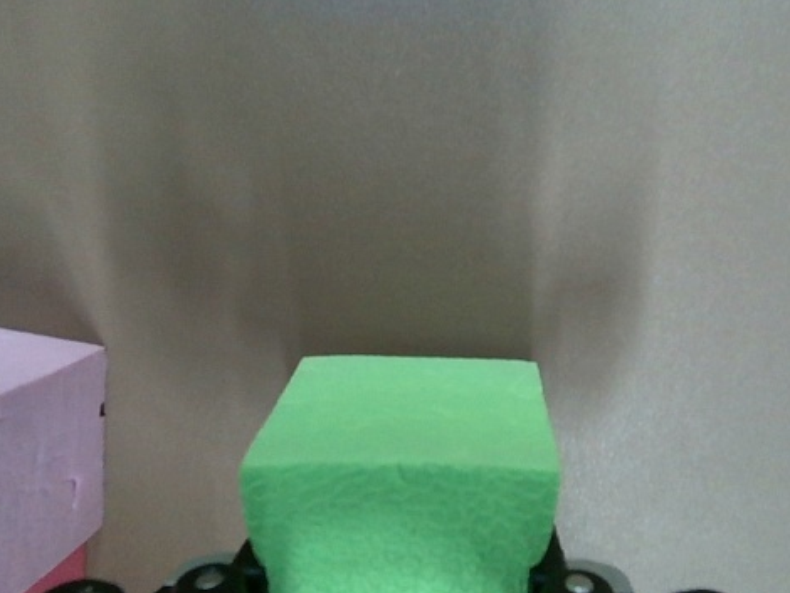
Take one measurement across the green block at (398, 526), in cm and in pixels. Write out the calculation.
Real span ≈ 5.5 cm
Opposite edges: (247, 526), (552, 526)
Span in pixels = 552 − 247 = 305 px
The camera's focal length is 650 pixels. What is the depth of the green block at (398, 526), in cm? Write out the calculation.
Depth = focal length × real span / span in pixels = 650 × 5.5 / 305 = 11.7 cm
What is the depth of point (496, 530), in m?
0.12
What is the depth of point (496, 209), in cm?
17.0
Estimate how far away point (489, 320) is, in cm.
17.6
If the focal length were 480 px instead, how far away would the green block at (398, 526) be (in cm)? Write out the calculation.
Depth = focal length × real span / span in pixels = 480 × 5.5 / 305 = 8.7 cm
